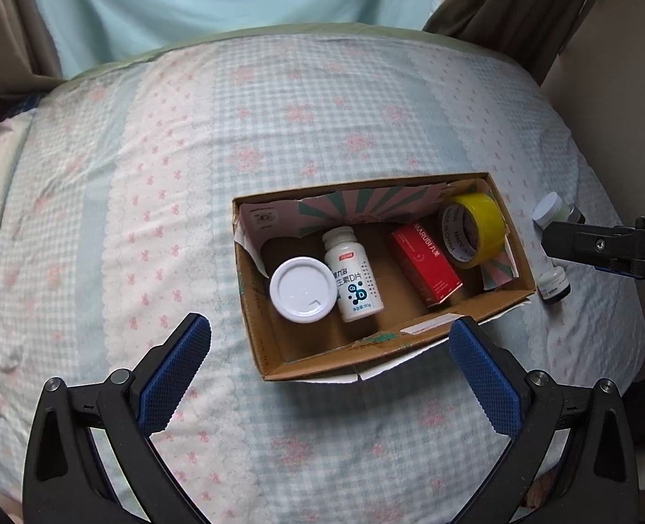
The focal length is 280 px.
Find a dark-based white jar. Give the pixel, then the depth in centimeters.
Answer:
(553, 287), 33.9 centimeters

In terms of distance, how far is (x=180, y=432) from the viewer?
10.80 inches

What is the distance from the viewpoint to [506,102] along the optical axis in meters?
0.50

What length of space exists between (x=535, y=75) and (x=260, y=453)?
1.26 m

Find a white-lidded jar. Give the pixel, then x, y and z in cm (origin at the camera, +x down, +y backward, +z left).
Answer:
(303, 290), at (2.9, -29.0, 1.9)

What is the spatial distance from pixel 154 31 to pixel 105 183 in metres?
0.64

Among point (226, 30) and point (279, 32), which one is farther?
point (226, 30)

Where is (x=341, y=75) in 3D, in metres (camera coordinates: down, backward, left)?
(-0.353, -0.455, -0.034)

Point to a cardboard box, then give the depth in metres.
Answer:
(345,360), 0.238 metres

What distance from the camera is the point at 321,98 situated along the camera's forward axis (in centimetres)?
43.4

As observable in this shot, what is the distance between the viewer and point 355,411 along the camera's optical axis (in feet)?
1.00

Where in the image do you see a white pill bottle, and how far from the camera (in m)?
(352, 274), 0.308 m

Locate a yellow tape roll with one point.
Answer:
(473, 230)

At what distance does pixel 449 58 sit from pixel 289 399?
0.77m

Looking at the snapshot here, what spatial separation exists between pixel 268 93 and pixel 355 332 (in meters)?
0.41

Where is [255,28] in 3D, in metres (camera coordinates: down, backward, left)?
(-0.551, -0.497, 0.168)

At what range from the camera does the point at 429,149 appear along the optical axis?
425 millimetres

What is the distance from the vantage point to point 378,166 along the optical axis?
40.2 centimetres

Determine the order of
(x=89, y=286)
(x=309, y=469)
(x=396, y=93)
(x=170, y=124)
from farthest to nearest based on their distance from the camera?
(x=396, y=93) → (x=170, y=124) → (x=89, y=286) → (x=309, y=469)

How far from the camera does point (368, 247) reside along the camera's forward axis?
365 millimetres

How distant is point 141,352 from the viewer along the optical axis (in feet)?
0.98

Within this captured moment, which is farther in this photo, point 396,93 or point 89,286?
point 396,93

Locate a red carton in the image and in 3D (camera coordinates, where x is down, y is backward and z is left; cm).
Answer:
(425, 263), at (0.4, -32.8, -12.4)
